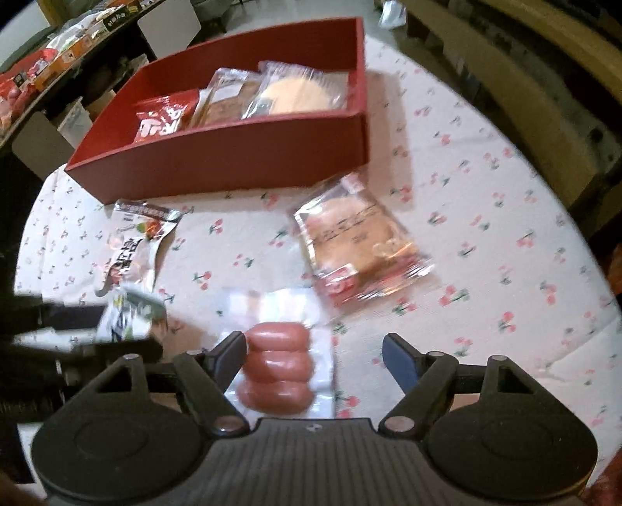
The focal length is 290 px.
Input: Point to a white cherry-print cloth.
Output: (486, 218)
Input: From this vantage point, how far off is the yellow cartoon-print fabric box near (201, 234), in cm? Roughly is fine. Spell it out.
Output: not in the image
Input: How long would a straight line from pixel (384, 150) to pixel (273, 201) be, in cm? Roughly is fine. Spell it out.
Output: ten centimetres
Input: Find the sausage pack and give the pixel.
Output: (277, 370)
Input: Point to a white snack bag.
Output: (130, 249)
